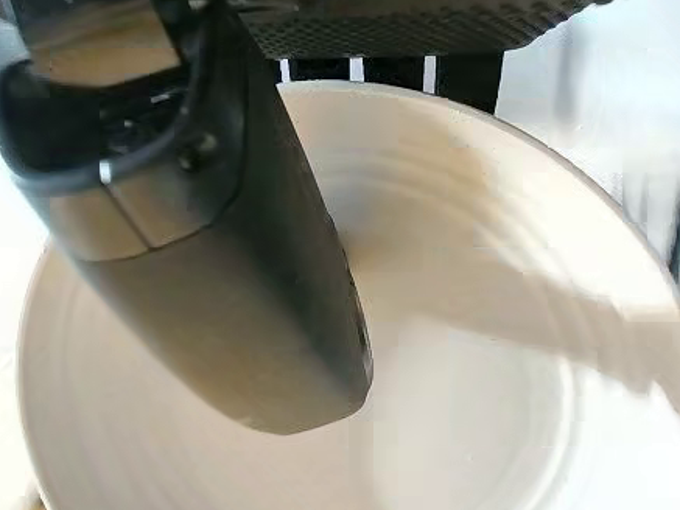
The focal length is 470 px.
Tell me the distance from the camera to the point at (151, 20).
A: 4.8cm B: 19.4cm C: 38.9cm D: 9.7cm
-> A
what is distance of the point at (319, 265) to the camera
A: 7.4cm B: 14.8cm
-> A
What's the extra depth of the point at (382, 487) beyond the point at (601, 453)?
-> 2.2cm
please estimate depth for the point at (311, 22)
A: 13.9cm B: 6.5cm C: 1.4cm D: 3.1cm
-> B
